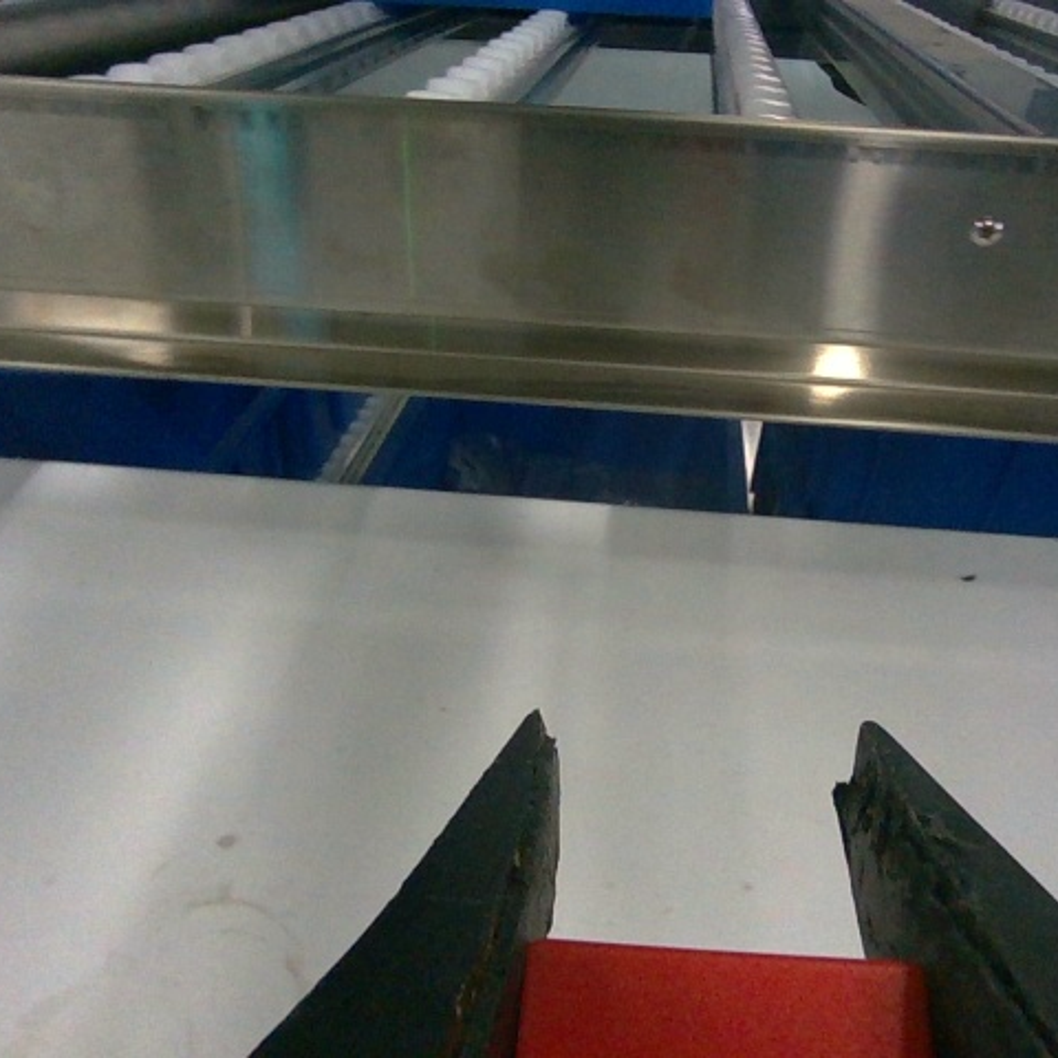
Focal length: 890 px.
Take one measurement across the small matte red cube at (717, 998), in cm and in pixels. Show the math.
Actual span ≈ 3.4 cm
Edge pixels: (523, 998), (924, 998)
Span in the image = 924 − 523 = 401 px
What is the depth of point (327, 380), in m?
0.32
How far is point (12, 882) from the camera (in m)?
0.28
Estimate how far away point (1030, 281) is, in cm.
27.9
